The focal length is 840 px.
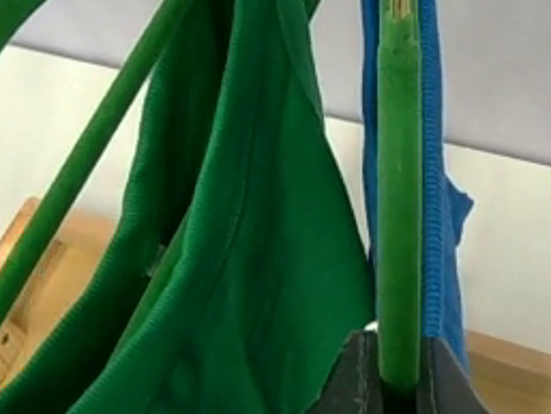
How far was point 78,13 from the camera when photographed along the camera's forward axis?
0.763 meters

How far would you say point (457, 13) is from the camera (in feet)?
1.850

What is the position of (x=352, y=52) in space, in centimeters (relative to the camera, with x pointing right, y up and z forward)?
(5.7, 11.3, 61.9)

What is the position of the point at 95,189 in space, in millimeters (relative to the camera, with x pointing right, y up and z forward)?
(-151, 14, 753)

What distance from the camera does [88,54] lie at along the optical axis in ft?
2.687

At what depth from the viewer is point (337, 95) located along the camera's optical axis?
0.675 m

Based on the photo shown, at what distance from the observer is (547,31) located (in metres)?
0.543

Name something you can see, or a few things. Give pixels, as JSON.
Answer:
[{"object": "green hanger", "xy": [397, 127]}]

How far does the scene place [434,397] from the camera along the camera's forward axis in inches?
4.21

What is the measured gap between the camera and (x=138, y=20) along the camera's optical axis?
0.729m

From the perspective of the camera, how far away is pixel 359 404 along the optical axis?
106 mm
